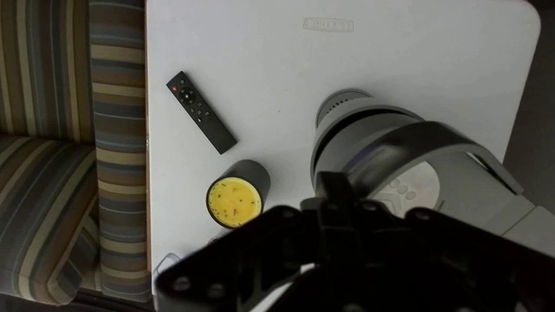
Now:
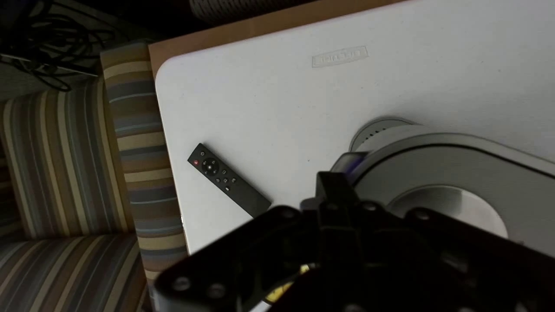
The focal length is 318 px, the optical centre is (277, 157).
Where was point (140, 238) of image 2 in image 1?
[99, 149]
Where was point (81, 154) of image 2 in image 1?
[40, 51]
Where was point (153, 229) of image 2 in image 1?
[115, 143]
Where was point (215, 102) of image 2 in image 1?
[204, 36]
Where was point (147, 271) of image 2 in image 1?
[100, 181]
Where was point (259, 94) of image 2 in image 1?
[249, 39]
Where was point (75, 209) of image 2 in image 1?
[23, 108]
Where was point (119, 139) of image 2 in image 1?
[93, 46]
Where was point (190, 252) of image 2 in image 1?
[150, 171]
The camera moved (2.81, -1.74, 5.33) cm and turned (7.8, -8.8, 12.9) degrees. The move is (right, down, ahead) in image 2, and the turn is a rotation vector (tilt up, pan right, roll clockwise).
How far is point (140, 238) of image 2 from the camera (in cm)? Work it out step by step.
Match in image 1: (99, 149)
Lens distortion: small
Corrected for the turn = (99, 149) rotated by (-7.8, 8.8, -12.9) degrees = (163, 224)
Disparity in x = 163 - 140 = 23 px
Pixels from centre = 163 - 277 = -114 px
Depth = (focal length * move right - pixels from centre * move ahead) / disparity = (318 * 2.81 - (-114) * 5.33) / 23 = (893.58 - (-607.62)) / 23 = 1501.2 / 23 = 65.3 cm
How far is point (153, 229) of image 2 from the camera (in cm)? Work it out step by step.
Match in image 1: (115, 143)
Lens distortion: small
Corrected for the turn = (115, 143) rotated by (-7.8, 8.8, -12.9) degrees = (176, 215)
Disparity in x = 176 - 153 = 23 px
Pixels from centre = 176 - 277 = -101 px
Depth = (focal length * move right - pixels from centre * move ahead) / disparity = (318 * 2.81 - (-101) * 5.33) / 23 = (893.58 - (-538.33)) / 23 = 1431.91 / 23 = 62.3 cm
